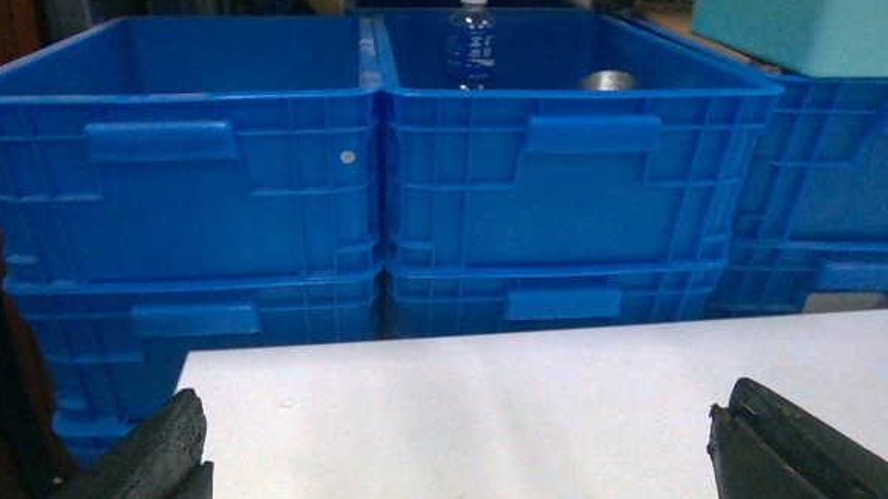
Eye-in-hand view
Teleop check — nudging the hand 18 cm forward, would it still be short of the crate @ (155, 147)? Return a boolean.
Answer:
true
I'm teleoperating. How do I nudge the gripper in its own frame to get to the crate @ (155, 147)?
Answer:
18.6 cm to the left, 7.5 cm down and 34.5 cm forward
